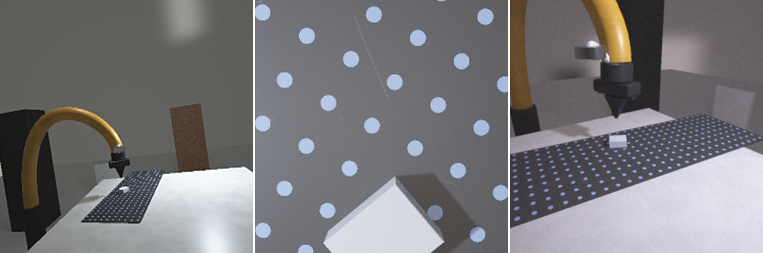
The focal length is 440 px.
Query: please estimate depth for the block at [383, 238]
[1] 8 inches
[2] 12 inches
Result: [1]
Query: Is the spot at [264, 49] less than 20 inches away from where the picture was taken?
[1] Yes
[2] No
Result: [1]
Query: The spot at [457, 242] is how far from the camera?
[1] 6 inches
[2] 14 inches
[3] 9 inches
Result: [3]
